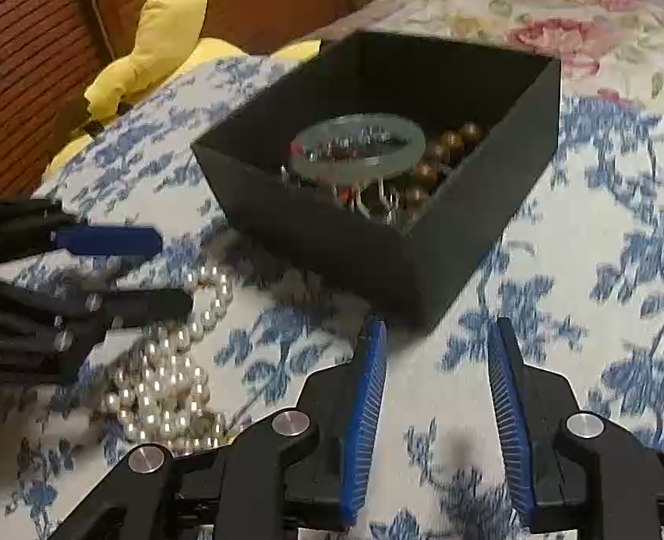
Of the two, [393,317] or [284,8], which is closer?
[393,317]

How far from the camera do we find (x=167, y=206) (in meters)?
0.292

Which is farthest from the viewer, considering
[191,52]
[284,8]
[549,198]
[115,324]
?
[284,8]

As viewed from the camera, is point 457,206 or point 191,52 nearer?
point 457,206

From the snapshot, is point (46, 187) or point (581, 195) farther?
point (46, 187)

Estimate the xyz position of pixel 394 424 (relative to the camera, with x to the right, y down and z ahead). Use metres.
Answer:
(0.020, 0.054, 0.162)

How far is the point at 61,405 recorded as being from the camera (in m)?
0.210

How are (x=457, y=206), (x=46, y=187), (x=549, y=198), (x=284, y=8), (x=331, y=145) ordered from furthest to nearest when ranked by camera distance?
(x=284, y=8), (x=46, y=187), (x=331, y=145), (x=549, y=198), (x=457, y=206)

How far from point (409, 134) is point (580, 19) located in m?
1.042

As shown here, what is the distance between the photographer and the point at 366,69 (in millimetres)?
268

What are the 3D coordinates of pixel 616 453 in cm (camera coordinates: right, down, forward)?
(4.5, 3.2, 6.6)

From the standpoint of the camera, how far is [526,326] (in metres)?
0.169

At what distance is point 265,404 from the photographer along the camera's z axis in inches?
7.15

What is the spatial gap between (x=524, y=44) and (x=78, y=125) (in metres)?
0.900

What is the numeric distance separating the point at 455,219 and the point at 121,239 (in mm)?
182

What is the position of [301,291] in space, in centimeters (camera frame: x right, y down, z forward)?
(-1.4, 1.0, 21.5)

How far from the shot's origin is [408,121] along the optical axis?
0.250 metres

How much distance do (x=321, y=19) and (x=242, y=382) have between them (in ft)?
4.198

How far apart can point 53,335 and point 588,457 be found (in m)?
0.168

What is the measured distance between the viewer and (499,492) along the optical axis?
0.440 ft

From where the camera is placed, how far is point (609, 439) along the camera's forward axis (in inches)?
2.73

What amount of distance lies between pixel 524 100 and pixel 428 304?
0.088 m

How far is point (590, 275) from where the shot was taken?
17.4 centimetres
